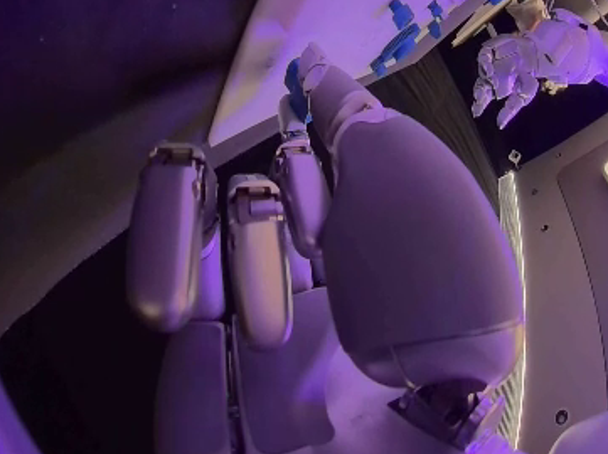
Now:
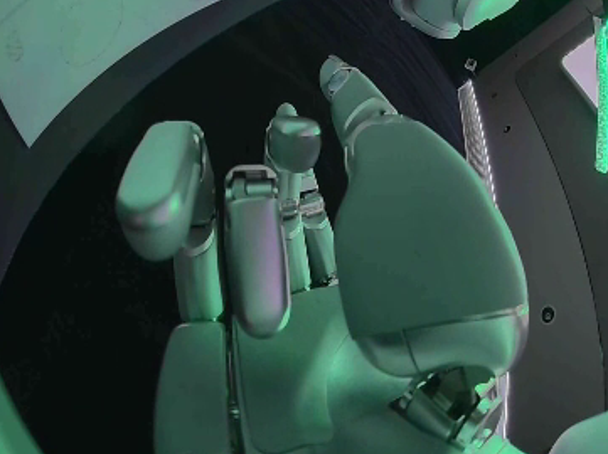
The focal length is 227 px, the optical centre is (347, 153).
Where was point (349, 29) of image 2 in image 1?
[412, 104]
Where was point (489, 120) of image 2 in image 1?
[527, 216]
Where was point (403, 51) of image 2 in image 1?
[455, 133]
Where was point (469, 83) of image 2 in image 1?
[510, 174]
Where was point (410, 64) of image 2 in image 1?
[459, 147]
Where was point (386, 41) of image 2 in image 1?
[441, 121]
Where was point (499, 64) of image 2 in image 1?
[542, 161]
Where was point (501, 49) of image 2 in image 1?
[545, 146]
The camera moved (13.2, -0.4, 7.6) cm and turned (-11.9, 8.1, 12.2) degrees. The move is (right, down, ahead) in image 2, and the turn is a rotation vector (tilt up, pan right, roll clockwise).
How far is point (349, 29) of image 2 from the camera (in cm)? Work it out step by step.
Same point in image 1: (412, 104)
Lens distortion: too large to triangulate
Depth ≈ 147.9 cm
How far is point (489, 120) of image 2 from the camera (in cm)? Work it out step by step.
Same point in image 1: (527, 216)
Lens distortion: too large to triangulate
Depth ≈ 217.6 cm
